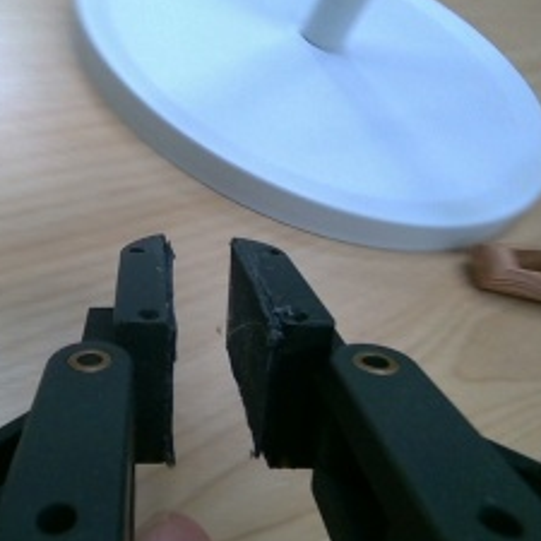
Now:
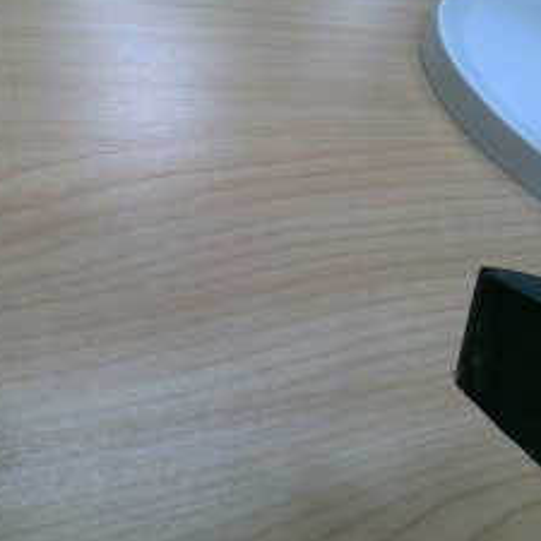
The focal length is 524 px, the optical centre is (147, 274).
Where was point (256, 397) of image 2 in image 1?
out of view
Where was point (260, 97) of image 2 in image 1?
out of view
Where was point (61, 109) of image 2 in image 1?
out of view
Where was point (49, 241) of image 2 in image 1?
out of view
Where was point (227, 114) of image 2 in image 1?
out of view
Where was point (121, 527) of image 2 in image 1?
out of view
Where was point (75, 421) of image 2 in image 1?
out of view
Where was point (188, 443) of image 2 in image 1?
out of view
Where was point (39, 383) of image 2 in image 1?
out of view
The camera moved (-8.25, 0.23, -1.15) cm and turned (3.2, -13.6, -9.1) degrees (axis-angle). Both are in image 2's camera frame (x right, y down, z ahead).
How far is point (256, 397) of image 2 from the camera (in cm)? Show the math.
Same point in image 1: out of view, so can't triangulate
Depth ~ 11.9 cm
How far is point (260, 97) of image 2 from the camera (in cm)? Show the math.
Same point in image 1: out of view, so can't triangulate
Depth ~ 19.0 cm
